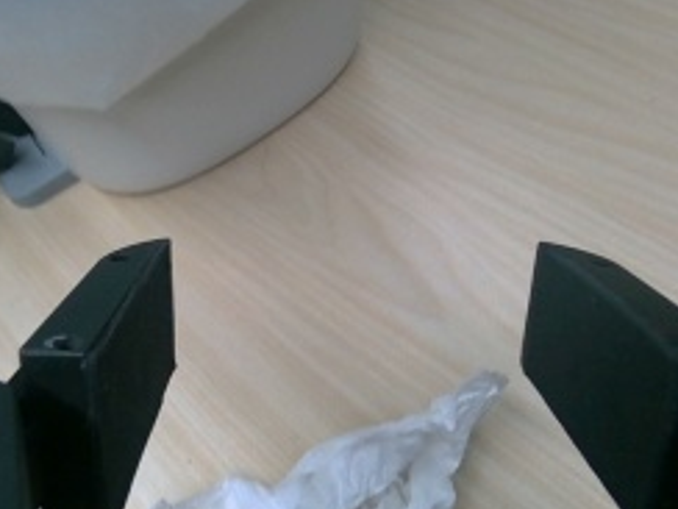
(1) What distance separates the surface at column 287, row 307 from the surface at column 295, row 299?
Solution: 0.005m.
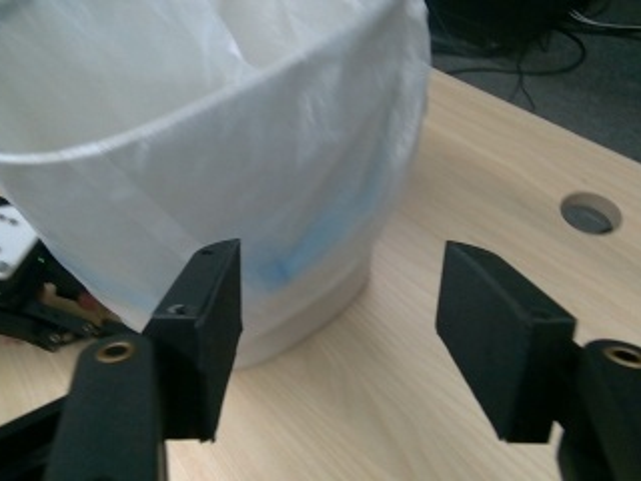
(2) What distance separates the surface at column 633, row 283 from the surface at column 439, row 367?
(1) 0.301m (2) 0.173m (3) 0.099m
Solution: (2) 0.173m
